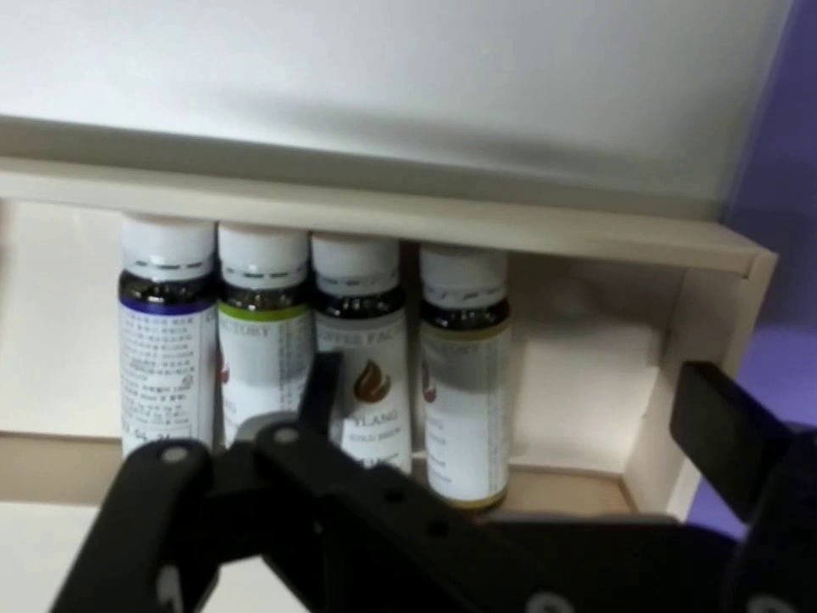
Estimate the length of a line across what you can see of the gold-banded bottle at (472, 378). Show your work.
Real span ≈ 2.4 cm
Edge pixels: (419, 378), (509, 378)
Span in pixels = 509 − 419 = 90 px
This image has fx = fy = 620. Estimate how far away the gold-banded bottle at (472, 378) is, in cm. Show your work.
Distance from the camera = focal length × real span ÷ span in pixels = 620 × 2.4 ÷ 90 = 16.5 cm
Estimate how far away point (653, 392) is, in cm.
18.2
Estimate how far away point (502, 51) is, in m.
0.15
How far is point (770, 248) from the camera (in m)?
0.18
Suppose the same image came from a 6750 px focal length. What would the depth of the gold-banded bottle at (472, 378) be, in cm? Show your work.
Distance from the camera = focal length × real span ÷ span in pixels = 6750 × 2.4 ÷ 90 = 180.0 cm
